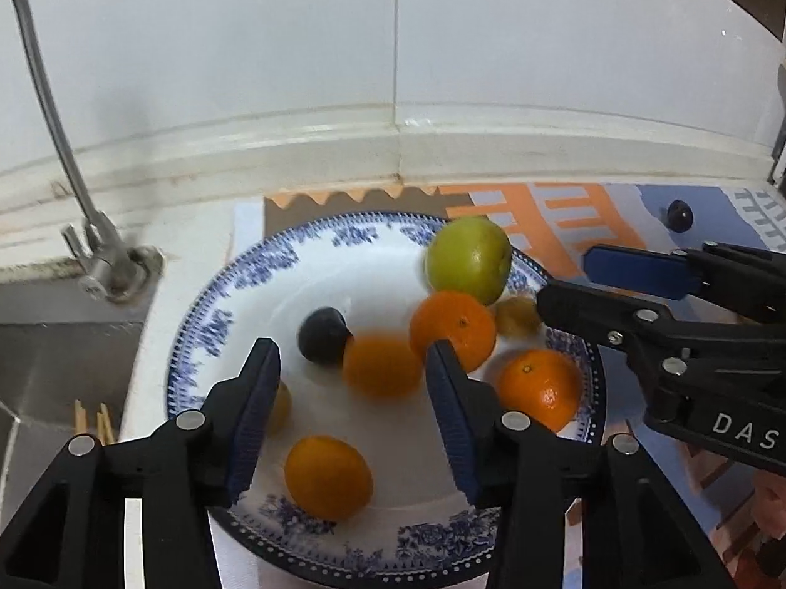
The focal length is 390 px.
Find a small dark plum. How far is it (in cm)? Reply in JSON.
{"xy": [324, 335], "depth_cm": 17.6}
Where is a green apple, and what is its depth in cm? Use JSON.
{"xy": [470, 250], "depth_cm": 18.6}
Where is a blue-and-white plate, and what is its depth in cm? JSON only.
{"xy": [418, 538], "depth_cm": 11.5}
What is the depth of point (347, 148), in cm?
29.5
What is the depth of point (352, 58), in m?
0.261
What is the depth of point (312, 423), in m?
0.163
